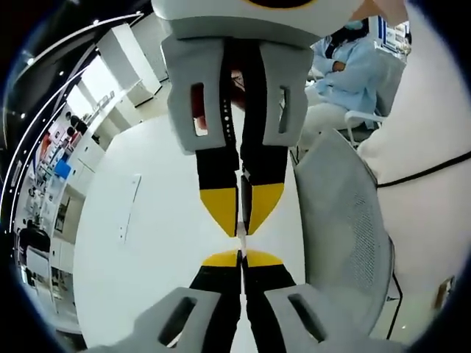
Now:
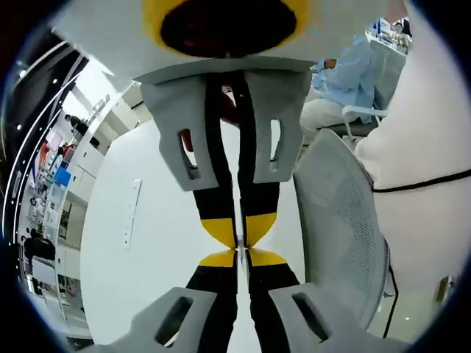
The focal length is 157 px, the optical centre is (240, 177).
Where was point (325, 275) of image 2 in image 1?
[325, 279]
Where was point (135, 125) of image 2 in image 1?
[138, 122]
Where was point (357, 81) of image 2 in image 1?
[363, 85]
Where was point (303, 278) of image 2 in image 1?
[302, 282]
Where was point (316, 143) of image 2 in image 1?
[319, 142]
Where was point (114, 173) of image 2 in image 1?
[114, 167]
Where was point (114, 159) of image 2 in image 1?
[115, 154]
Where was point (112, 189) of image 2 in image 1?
[111, 183]
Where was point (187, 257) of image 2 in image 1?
[182, 255]
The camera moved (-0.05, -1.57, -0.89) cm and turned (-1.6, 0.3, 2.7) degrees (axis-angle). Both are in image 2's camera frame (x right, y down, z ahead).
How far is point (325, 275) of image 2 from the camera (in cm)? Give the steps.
Same point in image 1: (325, 279)
Lens distortion: too large to triangulate
Depth by eye ≈ 25.3 cm
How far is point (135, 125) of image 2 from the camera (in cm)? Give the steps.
Same point in image 1: (138, 122)
Lens distortion: too large to triangulate
Depth by eye ≈ 243.4 cm
